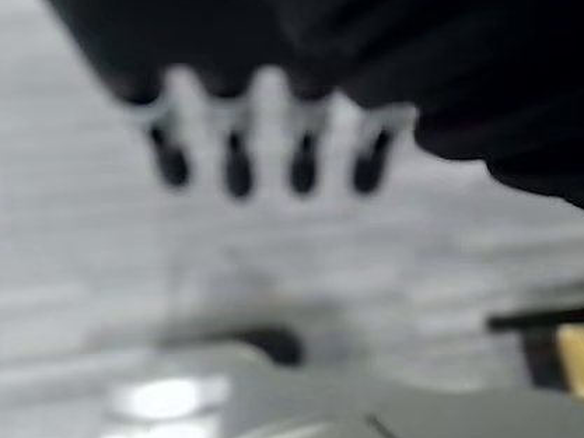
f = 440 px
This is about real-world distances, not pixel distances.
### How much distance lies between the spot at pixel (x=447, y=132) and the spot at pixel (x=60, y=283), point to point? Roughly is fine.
~558 mm

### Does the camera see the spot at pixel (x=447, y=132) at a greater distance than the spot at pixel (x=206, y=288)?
nope

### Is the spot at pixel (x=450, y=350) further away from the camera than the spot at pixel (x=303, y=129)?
yep

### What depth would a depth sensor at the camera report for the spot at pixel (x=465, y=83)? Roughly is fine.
~105 mm

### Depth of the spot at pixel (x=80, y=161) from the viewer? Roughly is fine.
~610 mm

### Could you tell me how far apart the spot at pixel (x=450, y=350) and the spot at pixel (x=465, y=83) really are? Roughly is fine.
~567 mm

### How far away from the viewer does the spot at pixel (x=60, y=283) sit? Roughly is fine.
~552 mm

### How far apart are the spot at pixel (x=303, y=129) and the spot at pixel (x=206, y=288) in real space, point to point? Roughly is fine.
~446 mm

